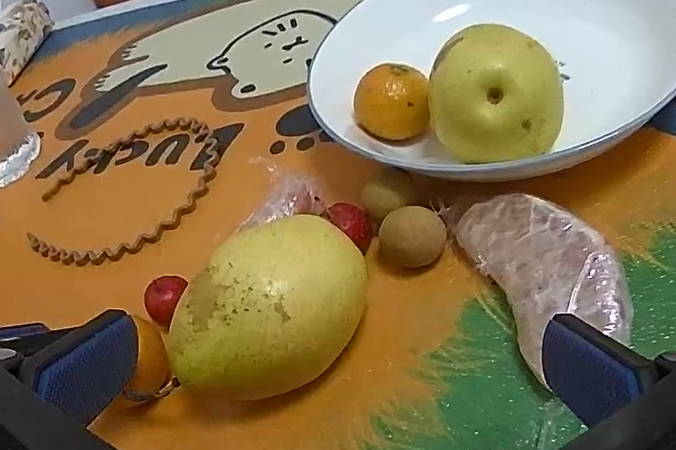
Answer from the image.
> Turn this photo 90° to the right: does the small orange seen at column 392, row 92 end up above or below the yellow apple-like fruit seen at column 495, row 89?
above
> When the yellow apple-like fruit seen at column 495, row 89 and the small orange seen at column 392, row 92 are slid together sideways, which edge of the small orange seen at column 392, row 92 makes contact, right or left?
right
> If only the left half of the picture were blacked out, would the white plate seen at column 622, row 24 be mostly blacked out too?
no
